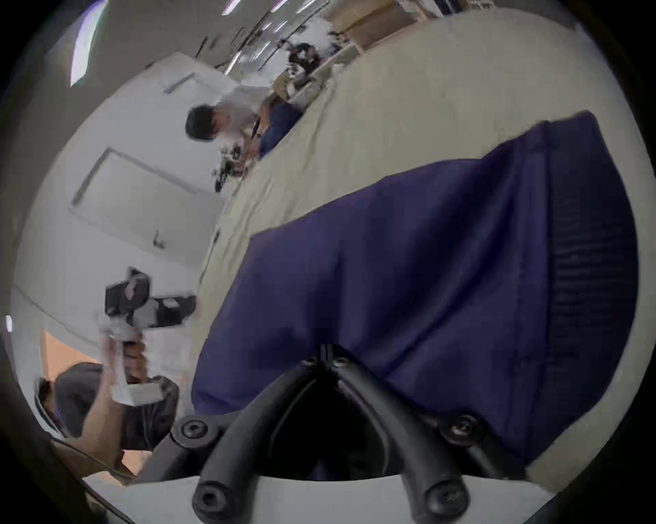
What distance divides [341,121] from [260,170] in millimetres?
429

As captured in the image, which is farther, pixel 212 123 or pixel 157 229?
pixel 157 229

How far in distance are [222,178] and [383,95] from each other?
104.8cm

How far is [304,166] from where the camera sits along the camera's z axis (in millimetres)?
282

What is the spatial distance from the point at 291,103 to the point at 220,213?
1977 millimetres

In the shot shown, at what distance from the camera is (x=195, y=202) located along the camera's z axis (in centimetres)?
186.4

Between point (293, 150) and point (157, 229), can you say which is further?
point (157, 229)

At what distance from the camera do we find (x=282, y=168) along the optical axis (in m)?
0.37

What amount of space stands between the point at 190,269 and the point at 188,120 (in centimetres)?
152.3

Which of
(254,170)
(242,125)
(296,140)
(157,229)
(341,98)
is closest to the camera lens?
(341,98)

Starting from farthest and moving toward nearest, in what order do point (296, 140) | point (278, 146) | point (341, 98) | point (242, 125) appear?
point (242, 125), point (278, 146), point (296, 140), point (341, 98)

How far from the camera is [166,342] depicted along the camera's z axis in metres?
1.27

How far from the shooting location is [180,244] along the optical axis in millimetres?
1705

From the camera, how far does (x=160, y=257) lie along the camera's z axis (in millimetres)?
1516

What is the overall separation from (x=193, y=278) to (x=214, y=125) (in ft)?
5.12

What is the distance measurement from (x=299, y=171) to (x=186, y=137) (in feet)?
8.92

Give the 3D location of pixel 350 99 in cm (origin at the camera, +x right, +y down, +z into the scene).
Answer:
(4.1, -29.6, 27.0)

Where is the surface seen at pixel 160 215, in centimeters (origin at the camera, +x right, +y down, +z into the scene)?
(-182.6, -51.4, 155.3)

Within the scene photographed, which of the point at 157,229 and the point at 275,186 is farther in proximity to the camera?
the point at 157,229

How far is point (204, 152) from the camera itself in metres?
1.91

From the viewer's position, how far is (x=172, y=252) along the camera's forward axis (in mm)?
1631

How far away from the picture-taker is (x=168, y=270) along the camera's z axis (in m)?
1.55

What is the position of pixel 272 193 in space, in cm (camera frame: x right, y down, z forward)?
(-10.8, -13.5, 35.4)
